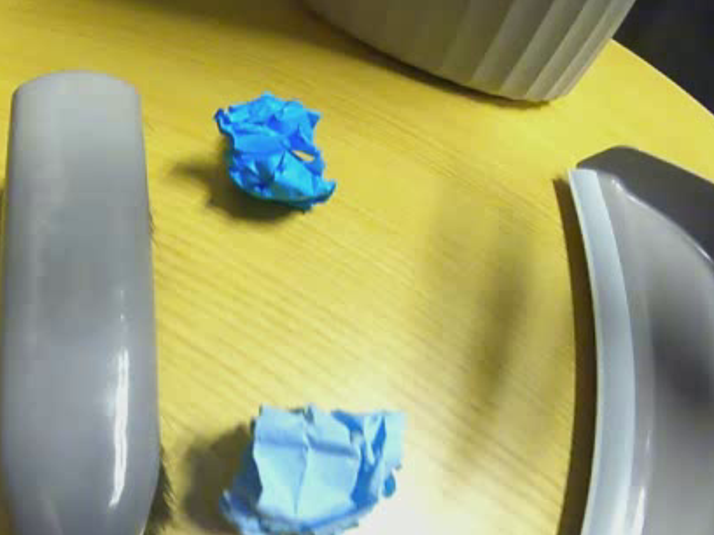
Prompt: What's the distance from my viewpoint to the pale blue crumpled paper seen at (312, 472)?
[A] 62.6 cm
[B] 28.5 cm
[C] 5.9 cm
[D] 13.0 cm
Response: D

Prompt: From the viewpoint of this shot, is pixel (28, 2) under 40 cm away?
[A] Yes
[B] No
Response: A

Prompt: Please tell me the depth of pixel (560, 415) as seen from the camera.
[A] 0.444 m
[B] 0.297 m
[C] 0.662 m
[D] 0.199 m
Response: D

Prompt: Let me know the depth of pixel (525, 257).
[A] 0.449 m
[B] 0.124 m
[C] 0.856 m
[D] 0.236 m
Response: D

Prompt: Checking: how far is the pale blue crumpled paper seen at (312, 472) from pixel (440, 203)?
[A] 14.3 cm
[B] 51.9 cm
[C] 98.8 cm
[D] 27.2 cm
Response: A

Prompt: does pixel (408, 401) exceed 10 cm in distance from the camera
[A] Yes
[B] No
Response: A

